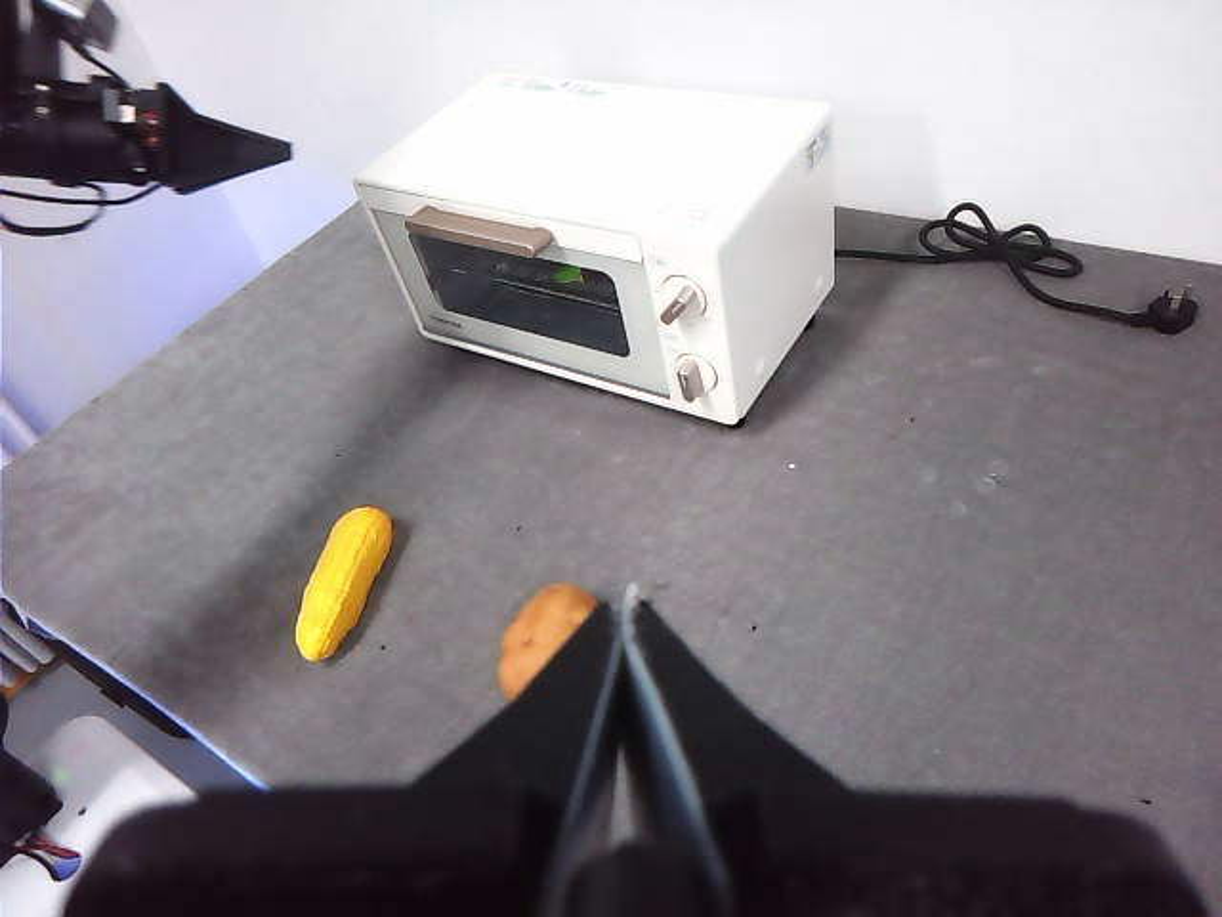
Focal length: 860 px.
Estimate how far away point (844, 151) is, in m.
0.893
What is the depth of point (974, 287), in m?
0.817
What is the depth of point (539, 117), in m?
0.768
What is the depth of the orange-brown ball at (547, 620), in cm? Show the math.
Physical size ≈ 8.5 cm
Endpoints: (496, 681), (578, 585)
Apparent size = √((578 - 496)² + (681 - 585)²) = 126 px
Depth = focal length · physical size / apparent size = 860 · 8.5 / 126 = 58.0 cm
